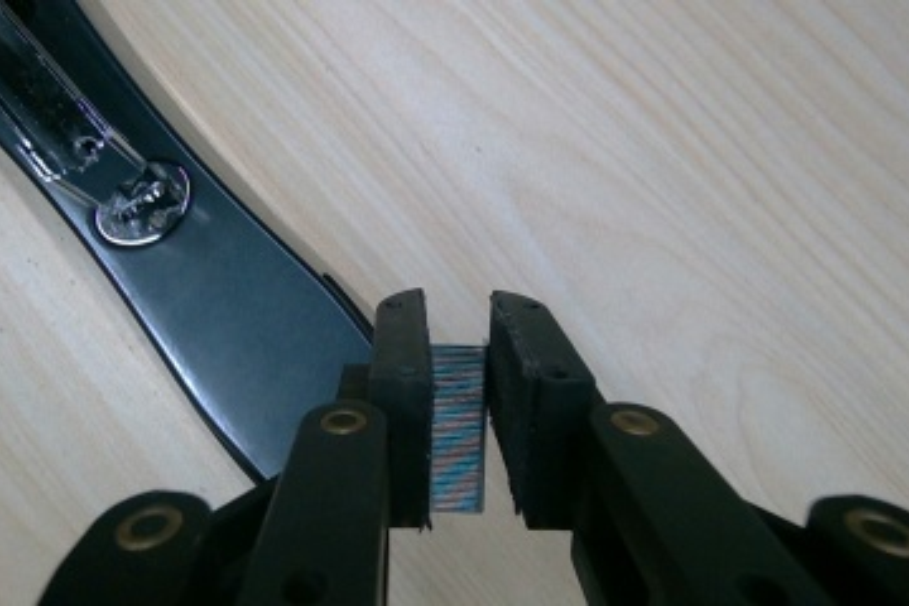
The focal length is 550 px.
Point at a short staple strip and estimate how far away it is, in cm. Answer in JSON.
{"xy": [458, 417], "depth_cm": 9.9}
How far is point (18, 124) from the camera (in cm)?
15.3
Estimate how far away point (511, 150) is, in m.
0.172
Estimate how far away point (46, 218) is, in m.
0.166
